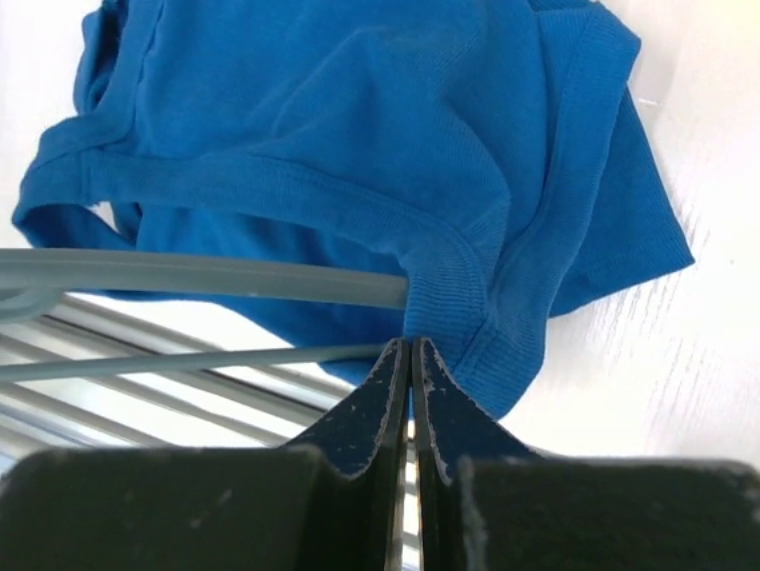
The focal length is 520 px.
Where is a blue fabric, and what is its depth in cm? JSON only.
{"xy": [416, 115], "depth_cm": 20.3}
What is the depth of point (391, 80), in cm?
20.5
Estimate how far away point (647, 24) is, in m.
0.23
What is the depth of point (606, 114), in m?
0.21
